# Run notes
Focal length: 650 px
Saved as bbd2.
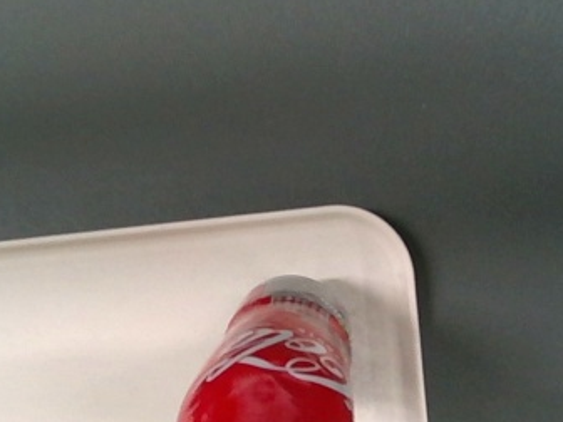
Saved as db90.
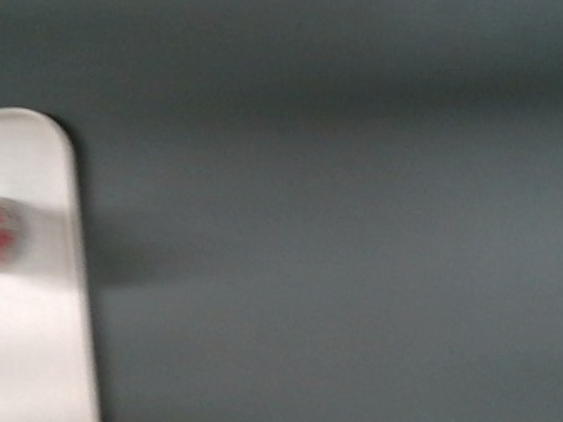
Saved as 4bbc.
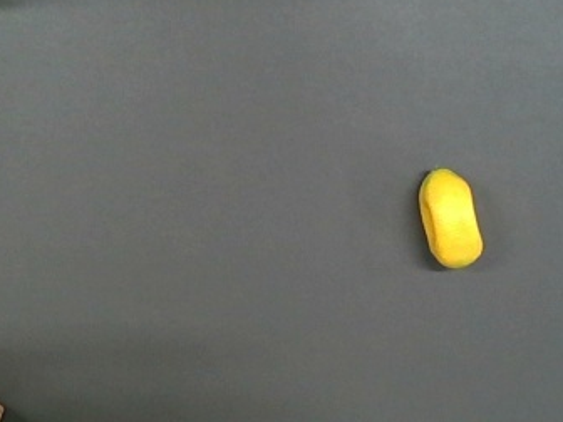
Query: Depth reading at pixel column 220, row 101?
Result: 57.1 cm
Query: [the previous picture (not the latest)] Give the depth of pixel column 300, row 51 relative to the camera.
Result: 45.3 cm
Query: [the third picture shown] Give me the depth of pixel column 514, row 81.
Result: 56.0 cm
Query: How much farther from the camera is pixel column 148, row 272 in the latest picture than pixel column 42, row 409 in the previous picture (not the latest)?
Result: 14.3 cm
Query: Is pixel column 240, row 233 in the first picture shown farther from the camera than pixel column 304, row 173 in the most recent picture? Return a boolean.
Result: False
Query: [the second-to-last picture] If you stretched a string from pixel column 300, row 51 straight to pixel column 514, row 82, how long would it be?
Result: 15.3 cm
